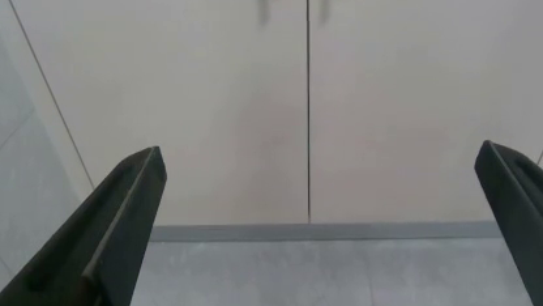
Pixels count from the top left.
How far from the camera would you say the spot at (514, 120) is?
67.3 cm
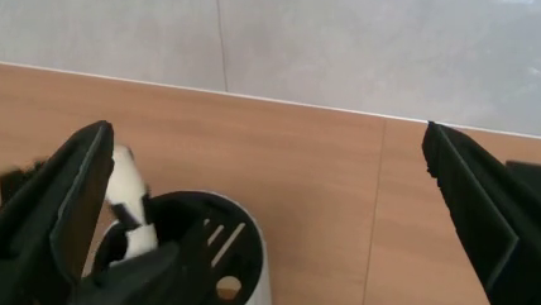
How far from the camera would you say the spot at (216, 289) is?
33.6 cm
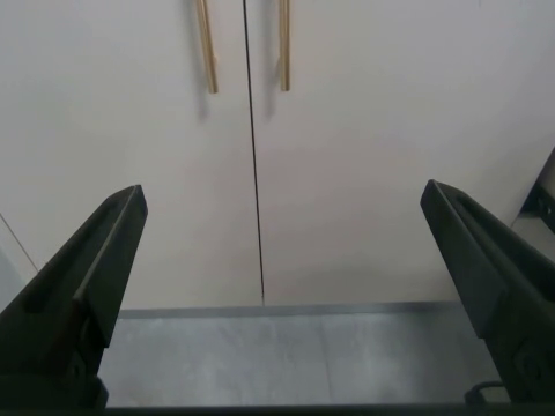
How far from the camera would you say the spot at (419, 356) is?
77.5 cm
